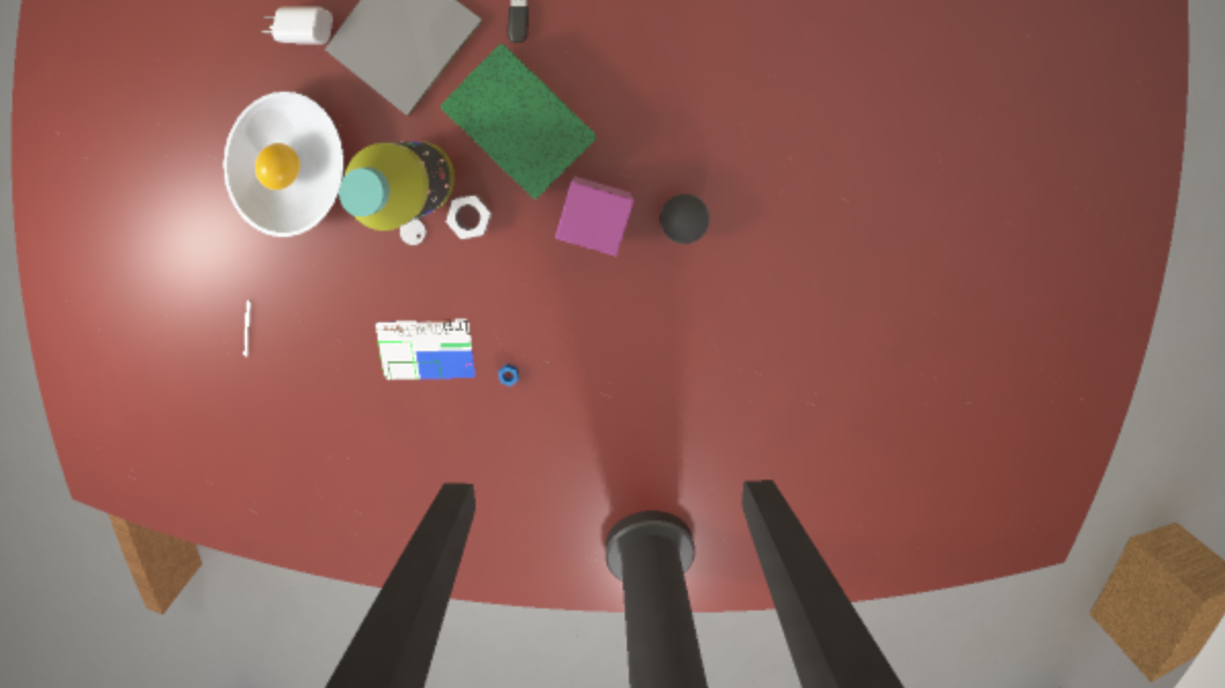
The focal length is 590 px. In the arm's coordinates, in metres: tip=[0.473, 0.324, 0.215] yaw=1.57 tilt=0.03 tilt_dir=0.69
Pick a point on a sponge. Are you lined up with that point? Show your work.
Sponge: pixel (517, 121)
Spot straight below the gripper: (598, 244)
Error right in the image: about -0.059 m
Error up in the image: about 0.089 m
Image right, in the arm's axes = (cos(yaw), sin(yaw)) = (cos(1.57), sin(1.57)) = (0.001, 1.000)
Image up, in the arm's axes = (-sin(yaw), cos(yaw)) = (-1.000, 0.001)
Move = error right * image right + error up * image up = -0.059 * (0.001, 1.000) + 0.089 * (-1.000, 0.001) = (-0.089, -0.059) m
New position = tip + move = (0.473, 0.324) + (-0.089, -0.059) = (0.384, 0.265) m
Length of the move = sqrt((-0.089)^2 + (-0.059)^2) = 0.107 m
Lined up (within 0.02 m)? 0.107 >= 0.02, so no
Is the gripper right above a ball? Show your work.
Ball: pixel (684, 219)
Spot straight below the gripper: (598, 244)
Error right in the image: about 0.066 m
Error up in the image: about 0.015 m
Image right, in the arm's axes = (cos(yaw), sin(yaw)) = (cos(1.57), sin(1.57)) = (0.001, 1.000)
Image up, in the arm's axes = (-sin(yaw), cos(yaw)) = (-1.000, 0.001)
Move = error right * image right + error up * image up = 0.066 * (0.001, 1.000) + 0.015 * (-1.000, 0.001) = (-0.015, 0.066) m
New position = tip + move = (0.473, 0.324) + (-0.015, 0.066) = (0.458, 0.390) m
Length of the move = sqrt((-0.015)^2 + 0.066^2) = 0.068 m
Lined up (within 0.02 m)? 0.068 >= 0.02, so no
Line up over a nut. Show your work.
Nut: pixel (460, 225)
Spot straight below the gripper: (598, 244)
Error right in the image: about -0.111 m
Error up in the image: about 0.008 m
Image right, in the arm's axes = (cos(yaw), sin(yaw)) = (cos(1.57), sin(1.57)) = (0.001, 1.000)
Image up, in the arm's axes = (-sin(yaw), cos(yaw)) = (-1.000, 0.001)
Move = error right * image right + error up * image up = -0.111 * (0.001, 1.000) + 0.008 * (-1.000, 0.001) = (-0.008, -0.111) m
New position = tip + move = (0.473, 0.324) + (-0.008, -0.111) = (0.465, 0.213) m
Length of the move = sqrt((-0.008)^2 + (-0.111)^2) = 0.111 m
Lined up before moving (within 0.02 m)? 0.111 >= 0.02, so no
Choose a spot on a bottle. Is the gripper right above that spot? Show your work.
Bottle: pixel (397, 182)
Spot straight below the gripper: (598, 244)
Error right in the image: about -0.130 m
Error up in the image: about 0.051 m
Image right, in the arm's axes = (cos(yaw), sin(yaw)) = (cos(1.57), sin(1.57)) = (0.001, 1.000)
Image up, in the arm's axes = (-sin(yaw), cos(yaw)) = (-1.000, 0.001)
Move = error right * image right + error up * image up = -0.130 * (0.001, 1.000) + 0.051 * (-1.000, 0.001) = (-0.051, -0.130) m
New position = tip + move = (0.473, 0.324) + (-0.051, -0.130) = (0.422, 0.194) m
Length of the move = sqrt((-0.051)^2 + (-0.130)^2) = 0.140 m
Lined up (within 0.02 m)? 0.140 >= 0.02, so no
